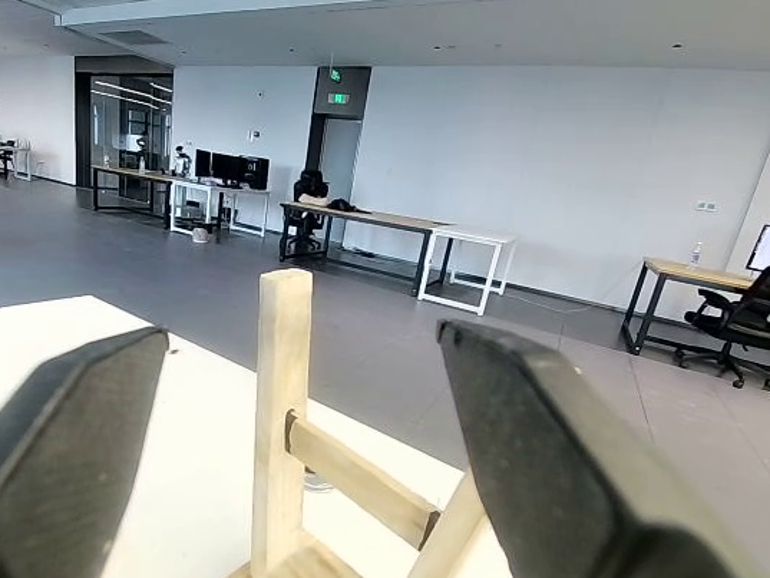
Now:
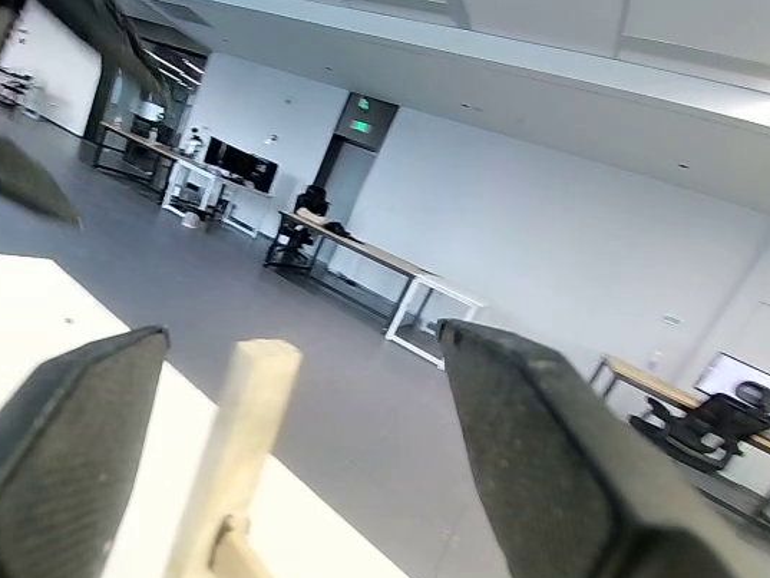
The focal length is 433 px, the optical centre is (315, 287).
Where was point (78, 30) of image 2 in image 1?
moved
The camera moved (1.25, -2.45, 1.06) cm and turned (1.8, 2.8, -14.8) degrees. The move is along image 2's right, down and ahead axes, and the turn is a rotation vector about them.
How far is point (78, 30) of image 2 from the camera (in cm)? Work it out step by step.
Match in image 1: it moved, so can't triangulate
Depth by eye ≈ 17.2 cm
